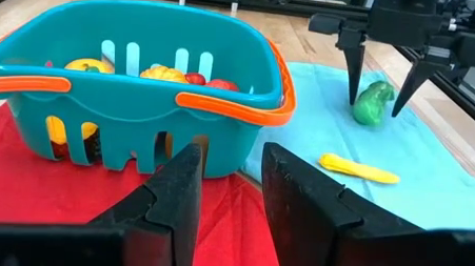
wrist image vertical delta from the gripper axis to the teal cloth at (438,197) (inches)	down: 5.1
the teal cloth depth along approach from the gripper tips (inches)	6.2
TCP lateral offset to the teal cloth (inches)	right: 7.9
